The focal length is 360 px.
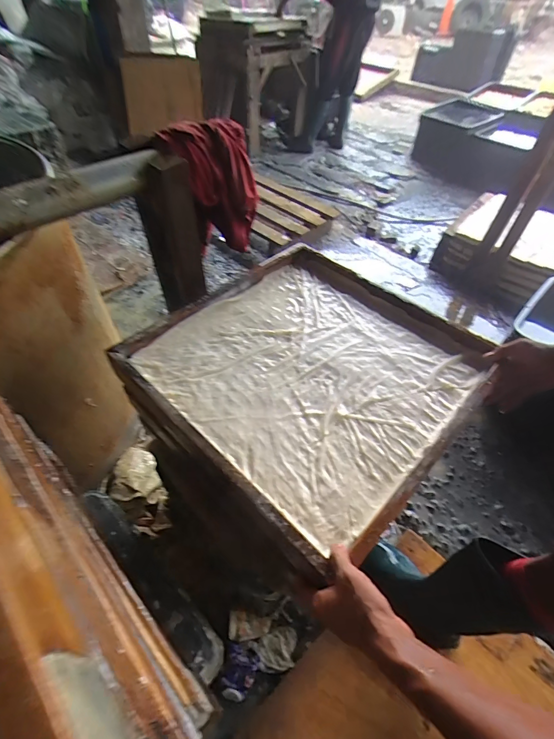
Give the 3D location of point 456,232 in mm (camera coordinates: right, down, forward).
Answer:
(864, -660, 1733)

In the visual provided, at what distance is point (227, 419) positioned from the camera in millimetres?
574

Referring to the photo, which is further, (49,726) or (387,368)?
(387,368)

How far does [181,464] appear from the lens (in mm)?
780

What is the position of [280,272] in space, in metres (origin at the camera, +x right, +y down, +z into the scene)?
(0.009, -0.226, 0.839)

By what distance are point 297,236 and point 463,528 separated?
1.485 metres

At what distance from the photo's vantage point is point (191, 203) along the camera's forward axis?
0.726m

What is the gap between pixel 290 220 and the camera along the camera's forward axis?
6.280ft

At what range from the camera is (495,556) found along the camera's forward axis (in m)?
0.642

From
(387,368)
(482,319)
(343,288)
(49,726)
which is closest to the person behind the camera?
(49,726)

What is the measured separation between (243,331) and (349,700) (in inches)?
32.07

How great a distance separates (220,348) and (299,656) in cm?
73.7

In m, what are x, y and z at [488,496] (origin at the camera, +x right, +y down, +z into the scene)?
(0.633, 0.381, 1.079)

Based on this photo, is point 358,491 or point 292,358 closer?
point 358,491

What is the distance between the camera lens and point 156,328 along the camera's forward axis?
0.676 m

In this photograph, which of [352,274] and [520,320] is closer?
[352,274]

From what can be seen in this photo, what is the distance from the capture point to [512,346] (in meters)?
0.625

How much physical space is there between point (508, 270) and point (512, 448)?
0.918m

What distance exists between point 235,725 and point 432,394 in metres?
0.801

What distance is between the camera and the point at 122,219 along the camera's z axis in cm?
205.9

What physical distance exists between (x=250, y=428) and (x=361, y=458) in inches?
6.90

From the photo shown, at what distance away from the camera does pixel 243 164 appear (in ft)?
2.405

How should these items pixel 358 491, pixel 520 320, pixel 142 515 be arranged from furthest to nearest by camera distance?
pixel 520 320
pixel 142 515
pixel 358 491
